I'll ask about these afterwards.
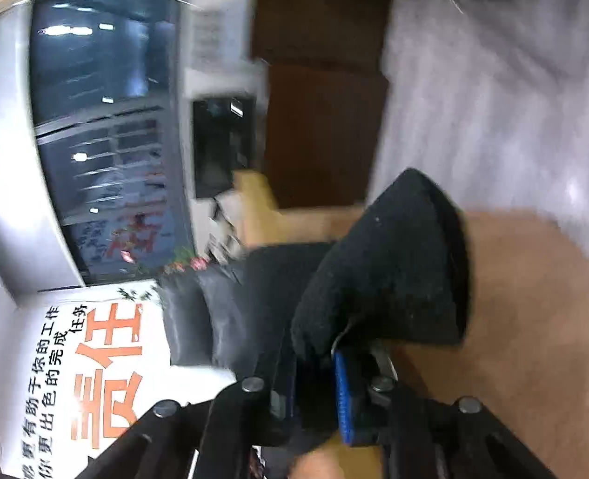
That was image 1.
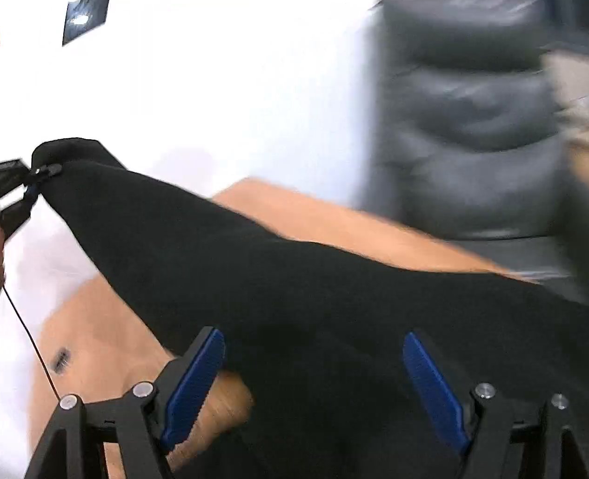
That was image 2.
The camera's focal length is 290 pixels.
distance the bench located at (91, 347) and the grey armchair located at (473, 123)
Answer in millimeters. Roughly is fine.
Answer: About 1003 millimeters.
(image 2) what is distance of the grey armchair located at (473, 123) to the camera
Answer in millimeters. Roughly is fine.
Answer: About 582 millimeters.
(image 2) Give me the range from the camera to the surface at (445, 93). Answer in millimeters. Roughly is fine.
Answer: About 586 millimeters.
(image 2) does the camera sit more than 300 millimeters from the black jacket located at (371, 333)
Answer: No.
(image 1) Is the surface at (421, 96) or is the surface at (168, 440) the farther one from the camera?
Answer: The surface at (421, 96).
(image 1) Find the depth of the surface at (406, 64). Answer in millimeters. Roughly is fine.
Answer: About 981 millimeters.
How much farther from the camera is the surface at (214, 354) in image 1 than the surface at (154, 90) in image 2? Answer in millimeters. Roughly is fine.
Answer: 913 millimeters.
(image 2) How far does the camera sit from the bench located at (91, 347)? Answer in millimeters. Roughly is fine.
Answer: About 431 millimeters.
